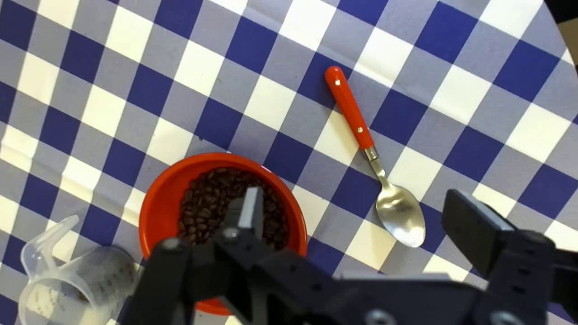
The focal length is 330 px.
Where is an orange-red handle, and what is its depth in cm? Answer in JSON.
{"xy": [336, 79], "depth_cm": 31.2}
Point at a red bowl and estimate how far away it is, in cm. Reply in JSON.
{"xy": [159, 211], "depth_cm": 32.8}
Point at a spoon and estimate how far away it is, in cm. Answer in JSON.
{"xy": [400, 213], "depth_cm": 33.7}
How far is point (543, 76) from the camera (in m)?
0.302
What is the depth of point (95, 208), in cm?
38.5
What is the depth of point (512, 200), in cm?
32.6
